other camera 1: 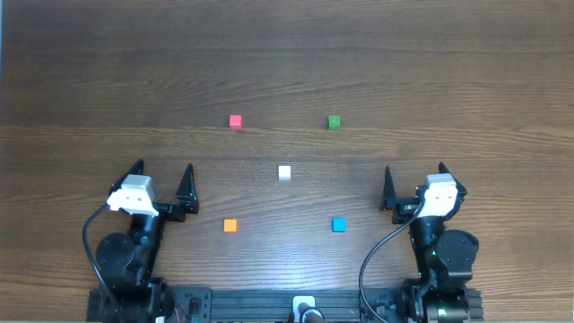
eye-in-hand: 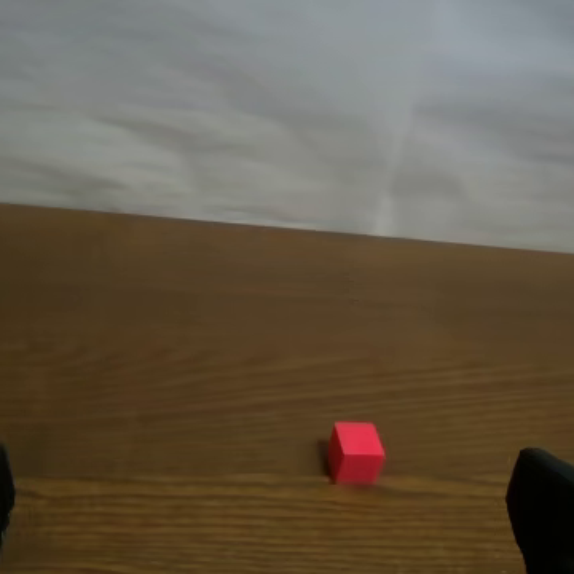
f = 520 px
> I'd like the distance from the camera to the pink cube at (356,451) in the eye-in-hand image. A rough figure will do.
Depth: 12 in.
